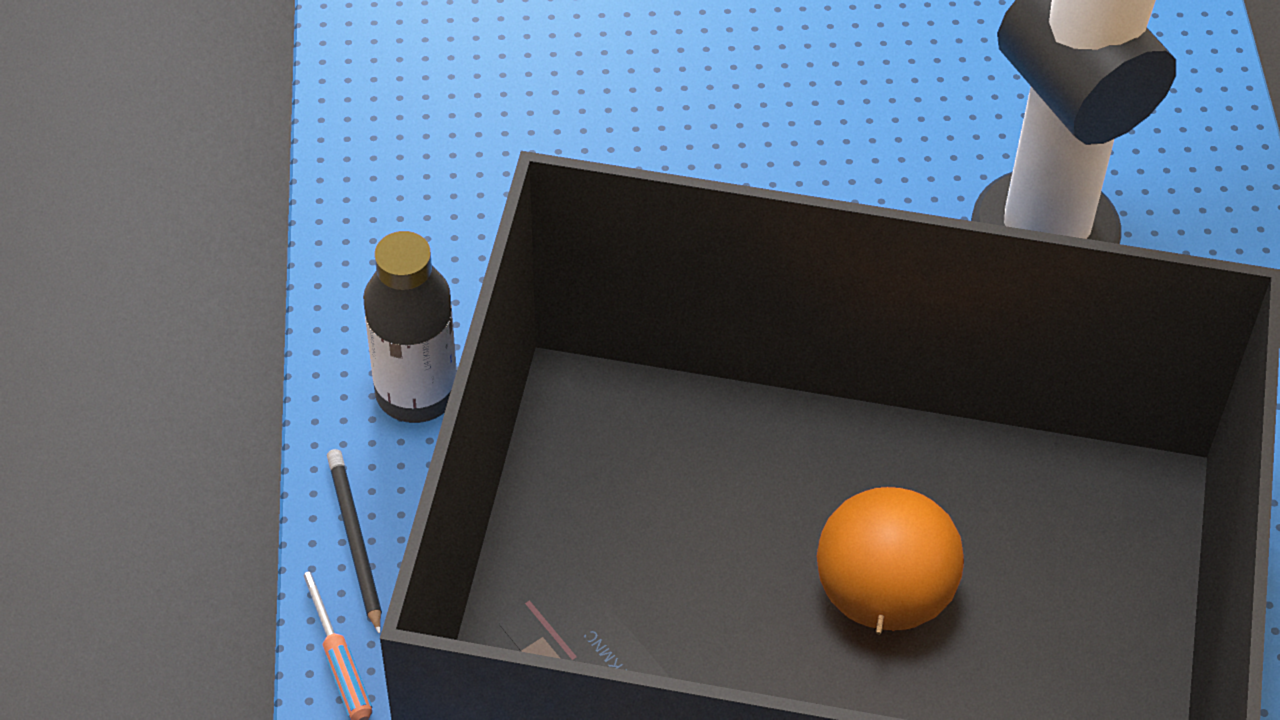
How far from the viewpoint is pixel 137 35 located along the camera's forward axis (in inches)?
98.02

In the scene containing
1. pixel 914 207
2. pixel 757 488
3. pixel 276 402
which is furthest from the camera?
pixel 276 402

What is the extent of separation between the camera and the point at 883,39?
1.607 metres

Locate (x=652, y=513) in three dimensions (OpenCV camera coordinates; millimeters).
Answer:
(7, 85, 1391)

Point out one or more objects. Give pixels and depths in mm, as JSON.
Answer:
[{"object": "bottle", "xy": [409, 330], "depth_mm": 1357}]

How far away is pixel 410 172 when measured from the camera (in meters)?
1.537

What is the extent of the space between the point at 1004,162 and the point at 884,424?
21.6cm

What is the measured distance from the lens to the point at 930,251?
4.326ft

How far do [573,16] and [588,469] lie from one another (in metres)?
0.350

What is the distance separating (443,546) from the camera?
4.101ft

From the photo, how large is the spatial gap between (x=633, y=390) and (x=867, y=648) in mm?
209

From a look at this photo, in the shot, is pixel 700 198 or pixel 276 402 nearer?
pixel 700 198

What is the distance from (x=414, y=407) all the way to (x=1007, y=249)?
0.347 m

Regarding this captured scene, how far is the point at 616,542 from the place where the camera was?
1.380 metres

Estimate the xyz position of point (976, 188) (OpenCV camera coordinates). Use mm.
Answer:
(206, -105, 1536)

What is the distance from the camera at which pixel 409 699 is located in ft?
3.924

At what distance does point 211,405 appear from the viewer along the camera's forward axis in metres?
2.230

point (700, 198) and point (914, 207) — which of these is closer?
point (700, 198)
